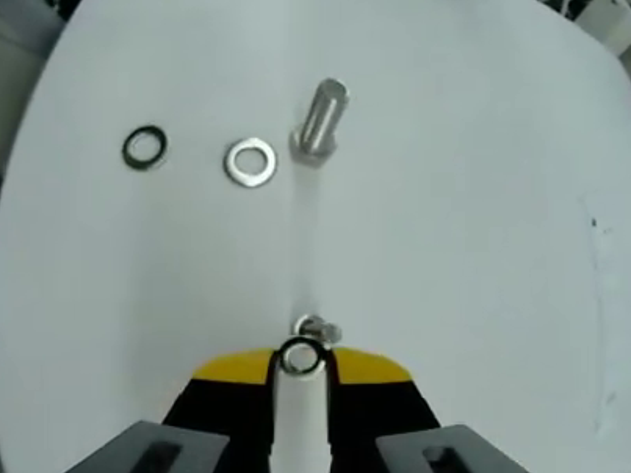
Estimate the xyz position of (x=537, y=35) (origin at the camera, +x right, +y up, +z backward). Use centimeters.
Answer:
(38.1, 31.9, -38.2)

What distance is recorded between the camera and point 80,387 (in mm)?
156

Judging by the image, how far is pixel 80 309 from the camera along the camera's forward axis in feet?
0.552

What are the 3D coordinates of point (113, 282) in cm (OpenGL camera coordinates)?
(-12.5, -3.2, -17.8)

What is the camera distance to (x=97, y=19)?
0.220 m

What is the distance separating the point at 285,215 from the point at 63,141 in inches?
7.09

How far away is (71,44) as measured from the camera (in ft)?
0.682

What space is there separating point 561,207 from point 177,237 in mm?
358

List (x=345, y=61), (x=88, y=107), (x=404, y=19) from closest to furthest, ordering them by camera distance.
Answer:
(x=88, y=107) < (x=345, y=61) < (x=404, y=19)

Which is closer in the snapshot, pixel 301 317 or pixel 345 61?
pixel 301 317

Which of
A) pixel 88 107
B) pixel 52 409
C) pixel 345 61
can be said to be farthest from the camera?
pixel 345 61

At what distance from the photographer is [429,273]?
22.6 centimetres

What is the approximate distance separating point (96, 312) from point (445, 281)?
0.237 m

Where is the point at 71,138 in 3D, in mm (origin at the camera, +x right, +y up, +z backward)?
(-183, 69, -191)

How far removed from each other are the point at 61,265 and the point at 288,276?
6.02 inches

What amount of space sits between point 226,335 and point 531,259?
0.258 m

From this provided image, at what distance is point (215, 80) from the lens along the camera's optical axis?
228 millimetres

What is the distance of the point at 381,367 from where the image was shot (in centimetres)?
9.4

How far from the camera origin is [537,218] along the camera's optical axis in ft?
0.874

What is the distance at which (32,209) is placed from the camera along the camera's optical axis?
0.172 meters

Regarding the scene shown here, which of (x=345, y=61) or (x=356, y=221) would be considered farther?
(x=345, y=61)

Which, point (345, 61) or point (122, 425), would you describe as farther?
point (345, 61)

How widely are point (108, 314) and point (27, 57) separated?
296 millimetres
